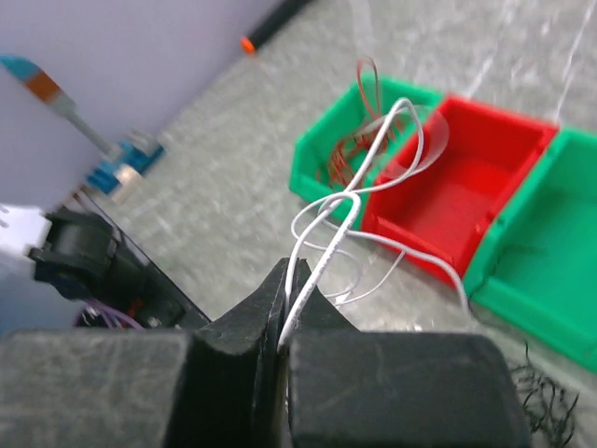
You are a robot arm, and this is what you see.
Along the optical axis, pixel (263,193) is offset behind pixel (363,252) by 10.3 centimetres.
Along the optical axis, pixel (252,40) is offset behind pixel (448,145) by 27.9 centimetres.
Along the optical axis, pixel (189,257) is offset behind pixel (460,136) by 8.0 centimetres.
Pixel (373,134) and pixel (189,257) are 30.5 centimetres apart.
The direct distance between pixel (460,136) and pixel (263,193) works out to 27.2 centimetres.
